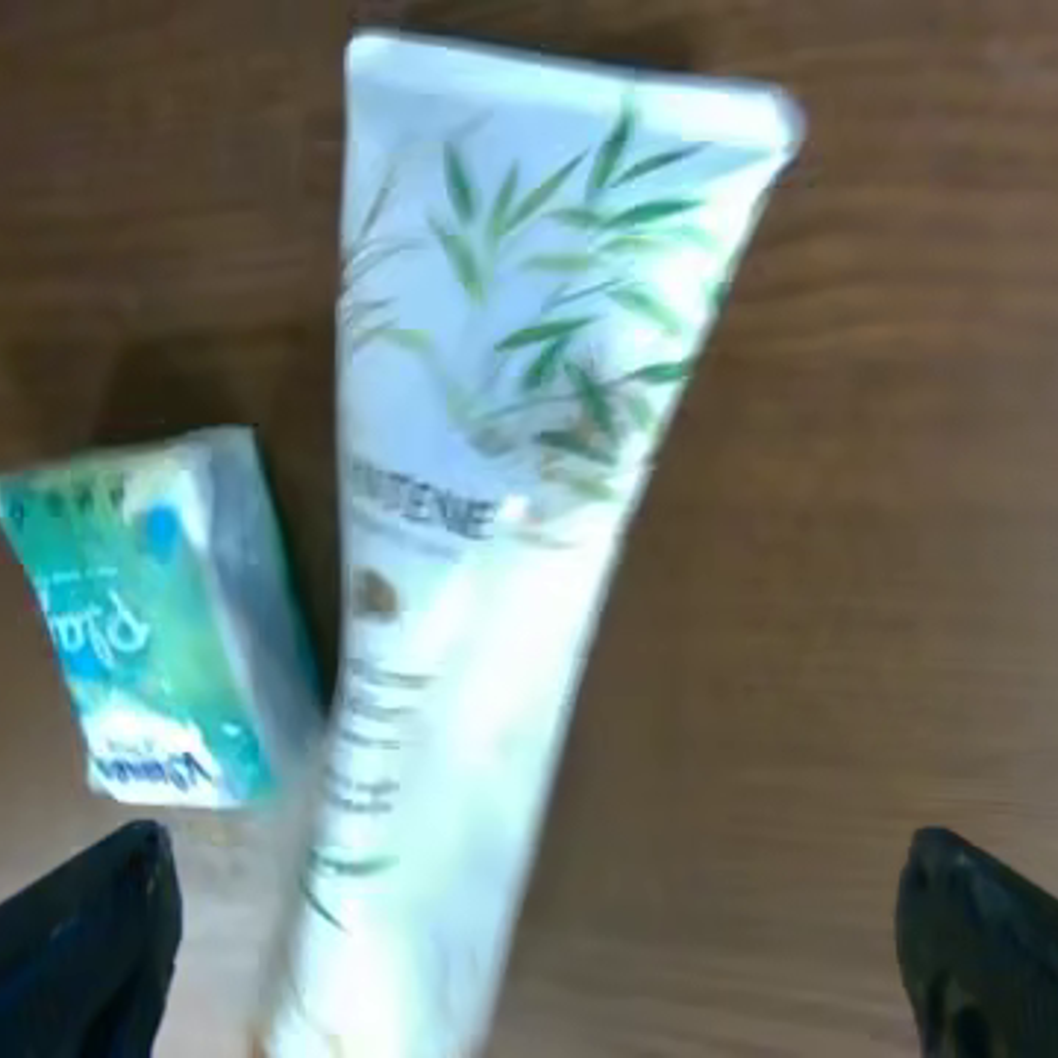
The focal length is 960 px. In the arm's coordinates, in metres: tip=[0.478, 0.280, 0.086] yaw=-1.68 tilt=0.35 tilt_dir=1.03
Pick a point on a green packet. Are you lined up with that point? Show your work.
Green packet: pixel (139, 527)
Spot straight below the gripper: (688, 582)
Gap right in the image ≈ -0.095 m
Gap up in the image ≈ 0.011 m
Image right, in the arm's axes = (cos(yaw), sin(yaw)) = (cos(-1.68), sin(-1.68)) = (-0.109, -0.994)
Image up, in the arm's axes = (-sin(yaw), cos(yaw)) = (0.994, -0.109)
Move = gap right × image right + gap up × image up = -0.095 × (-0.109, -0.994) + 0.011 × (0.994, -0.109) = (0.021, 0.093) m
Goal = tip + move = (0.478, 0.280) + (0.021, 0.093) = (0.499, 0.373) m
Distance to move = √(0.021² + 0.093²) = 0.095 m
Lined up (within 0.02 m)? 0.095 ≥ 0.02, so no
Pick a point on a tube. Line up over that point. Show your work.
Tube: pixel (556, 180)
Spot straight below the gripper: (688, 582)
Gap right in the image ≈ -0.017 m
Gap up in the image ≈ 0.070 m
Image right, in the arm's axes = (cos(yaw), sin(yaw)) = (cos(-1.68), sin(-1.68)) = (-0.109, -0.994)
Image up, in the arm's axes = (-sin(yaw), cos(yaw)) = (0.994, -0.109)
Move = gap right × image right + gap up × image up = -0.017 × (-0.109, -0.994) + 0.070 × (0.994, -0.109) = (0.071, 0.009) m
Goal = tip + move = (0.478, 0.280) + (0.071, 0.009) = (0.549, 0.289) m
Distance to move = √(0.071² + 0.009²) = 0.072 m
Lined up to begin with (within 0.02 m)? 0.072 ≥ 0.02, so no
